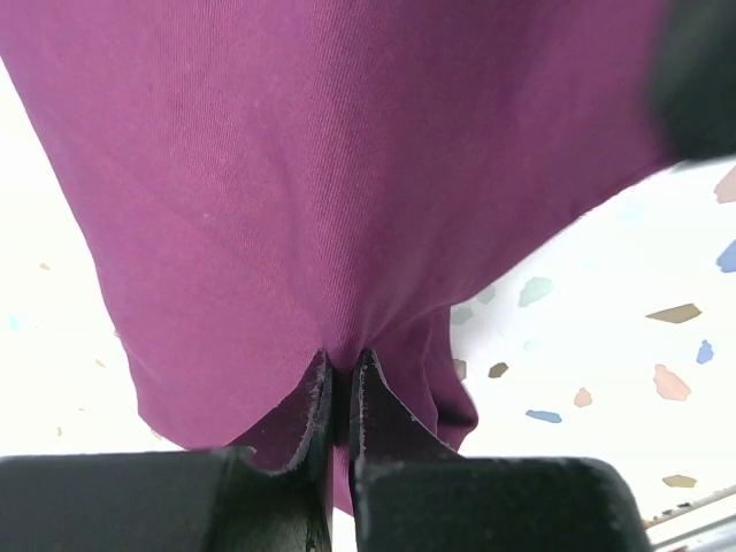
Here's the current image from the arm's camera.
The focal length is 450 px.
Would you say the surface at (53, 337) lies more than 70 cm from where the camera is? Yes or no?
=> no
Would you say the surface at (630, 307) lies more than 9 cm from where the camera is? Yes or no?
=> yes
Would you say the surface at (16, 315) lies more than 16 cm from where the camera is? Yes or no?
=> yes
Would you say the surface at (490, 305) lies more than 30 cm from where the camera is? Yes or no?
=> no
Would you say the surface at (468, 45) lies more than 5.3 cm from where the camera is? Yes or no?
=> yes
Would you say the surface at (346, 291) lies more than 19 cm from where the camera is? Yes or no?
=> no
